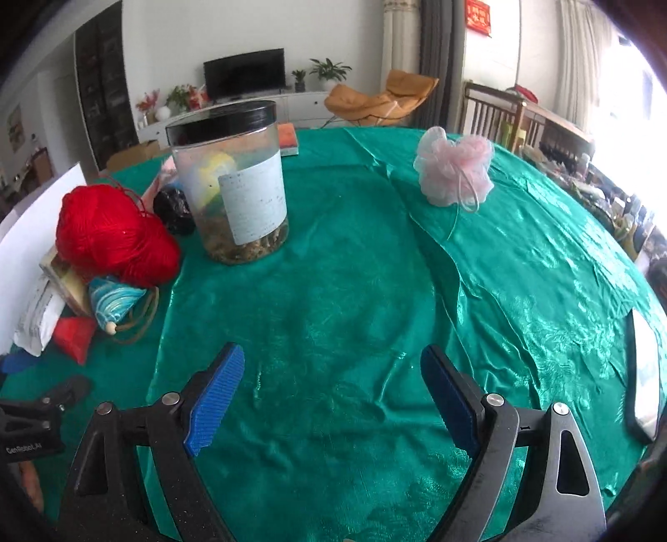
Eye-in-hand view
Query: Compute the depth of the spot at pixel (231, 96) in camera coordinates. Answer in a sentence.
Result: The camera sees the spot at pixel (231, 96) at a depth of 213.3 cm.
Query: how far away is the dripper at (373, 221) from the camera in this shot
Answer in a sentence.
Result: I don't see any dripper in this image.
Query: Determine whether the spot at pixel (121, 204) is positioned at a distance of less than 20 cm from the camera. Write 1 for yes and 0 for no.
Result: 1
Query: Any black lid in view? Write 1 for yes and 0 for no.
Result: 1
